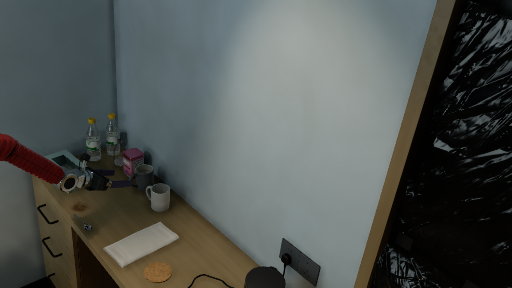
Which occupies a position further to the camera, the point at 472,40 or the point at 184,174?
the point at 184,174

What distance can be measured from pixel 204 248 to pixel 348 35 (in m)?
1.014

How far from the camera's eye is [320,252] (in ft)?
4.853

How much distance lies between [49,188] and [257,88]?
110.8 cm

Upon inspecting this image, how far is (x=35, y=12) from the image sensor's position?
1.876 m

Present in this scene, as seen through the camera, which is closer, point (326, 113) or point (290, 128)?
point (326, 113)

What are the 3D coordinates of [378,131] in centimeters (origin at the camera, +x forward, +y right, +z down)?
(119.7, 31.6, -3.2)

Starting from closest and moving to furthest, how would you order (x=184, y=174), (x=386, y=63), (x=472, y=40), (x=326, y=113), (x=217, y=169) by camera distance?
(x=472, y=40)
(x=386, y=63)
(x=326, y=113)
(x=217, y=169)
(x=184, y=174)

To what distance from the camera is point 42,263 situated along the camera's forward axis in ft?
7.964

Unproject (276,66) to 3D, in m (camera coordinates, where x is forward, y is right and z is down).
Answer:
(1.413, 0.062, -0.236)

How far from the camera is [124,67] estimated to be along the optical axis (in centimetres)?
216.0

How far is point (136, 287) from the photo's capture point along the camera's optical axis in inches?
62.67

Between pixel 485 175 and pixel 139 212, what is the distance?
1.387 m

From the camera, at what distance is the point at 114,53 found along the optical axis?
2190 mm

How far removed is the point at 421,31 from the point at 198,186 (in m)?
1.166

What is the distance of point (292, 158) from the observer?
57.67 inches

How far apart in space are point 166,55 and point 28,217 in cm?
110.5

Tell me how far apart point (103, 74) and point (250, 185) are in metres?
1.004

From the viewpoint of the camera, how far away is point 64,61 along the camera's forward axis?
2044 mm

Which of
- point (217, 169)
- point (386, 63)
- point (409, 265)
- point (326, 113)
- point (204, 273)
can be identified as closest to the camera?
point (386, 63)

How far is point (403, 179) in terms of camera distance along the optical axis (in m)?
1.139

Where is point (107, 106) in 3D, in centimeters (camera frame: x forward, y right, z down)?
(228.8, -73.2, -18.5)
